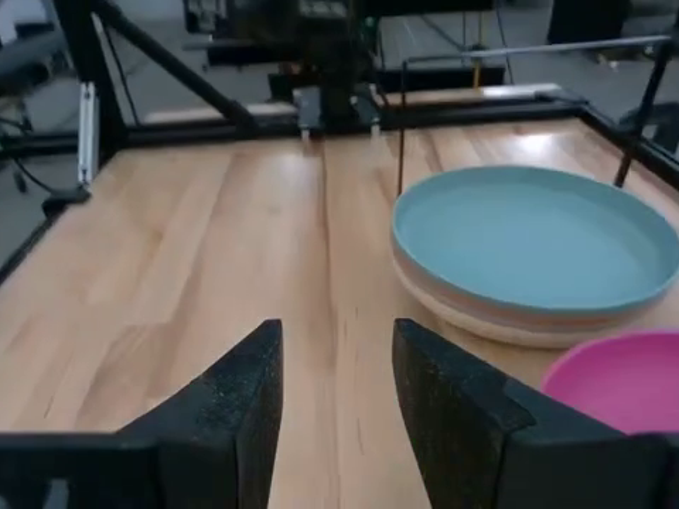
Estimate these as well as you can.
Query: Does the magenta plate fall at a range of less than 200 mm from the camera? True or false?
Result: false
Query: What's the as-the-crow-flies distance from the spot at (x=119, y=267) to the spot at (x=334, y=99) (mm)? Answer in a sentence.
Result: The 3D distance between the spot at (x=119, y=267) and the spot at (x=334, y=99) comes to 397 mm.
Query: Say how far the spot at (x=676, y=170) is from the spot at (x=30, y=54). (in mm) Answer in a sentence.
Result: A string stretched from the spot at (x=676, y=170) to the spot at (x=30, y=54) would measure 2667 mm.
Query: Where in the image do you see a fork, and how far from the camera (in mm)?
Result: I don't see the fork anywhere in the frame.
Query: Please report the distance between the lens and the light blue plate at (x=539, y=239). (in mm) Answer in a sentence.
Result: The light blue plate at (x=539, y=239) lies at roughly 396 mm from the camera.
